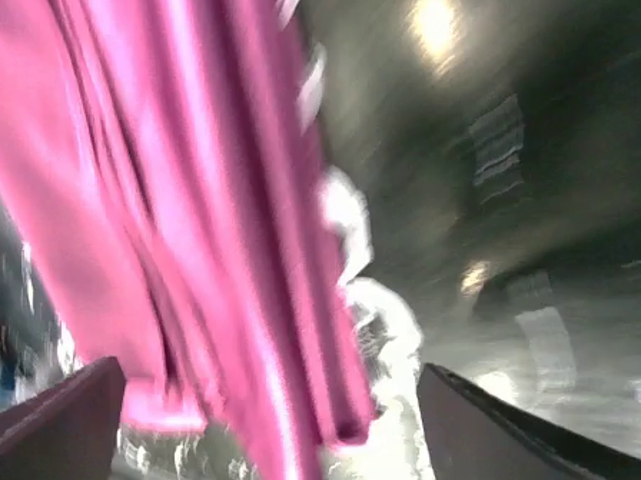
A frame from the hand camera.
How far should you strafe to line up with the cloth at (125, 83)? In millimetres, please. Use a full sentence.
The lateral offset of the cloth at (125, 83) from the gripper fingertips is 46 mm to the left.
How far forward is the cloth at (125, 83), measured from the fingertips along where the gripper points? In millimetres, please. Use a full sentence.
In the gripper's forward direction, the gap from the tips to the cloth at (125, 83) measures 90 mm.
